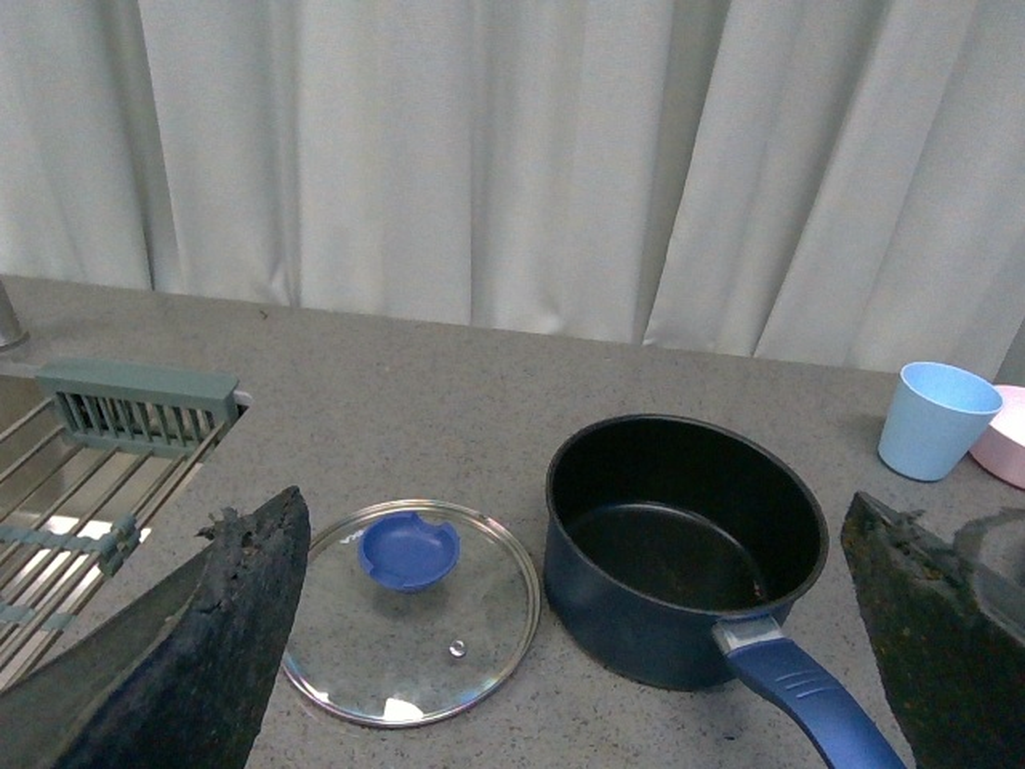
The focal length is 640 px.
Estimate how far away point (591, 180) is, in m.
0.620
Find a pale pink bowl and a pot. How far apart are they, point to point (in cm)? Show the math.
Pale pink bowl: pixel (998, 449), depth ≈ 55.0 cm
Pot: pixel (689, 537), depth ≈ 46.7 cm
Gap across the image ≈ 29.9 cm
Depth gap = 55.0 - 46.7 = 8.3 cm
Distance = √(gap across the image² + depth gap²) = √(29.9² + 8.3²) = 31.0 cm
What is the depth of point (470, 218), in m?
0.664
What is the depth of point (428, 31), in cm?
56.9
